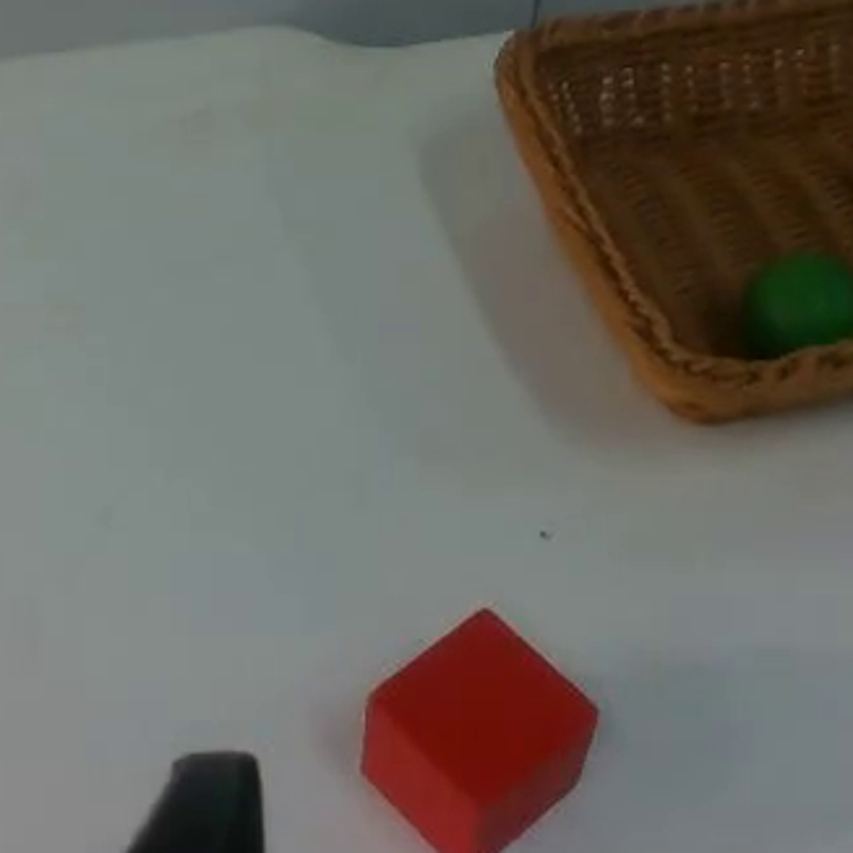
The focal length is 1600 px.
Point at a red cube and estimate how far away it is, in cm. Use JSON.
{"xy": [478, 731], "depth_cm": 45.4}
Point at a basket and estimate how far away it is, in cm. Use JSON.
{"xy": [708, 139], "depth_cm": 66.9}
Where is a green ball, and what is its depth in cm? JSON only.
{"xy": [802, 301], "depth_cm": 56.3}
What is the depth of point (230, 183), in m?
0.672
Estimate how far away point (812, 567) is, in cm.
55.2
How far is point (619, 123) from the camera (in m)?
0.656
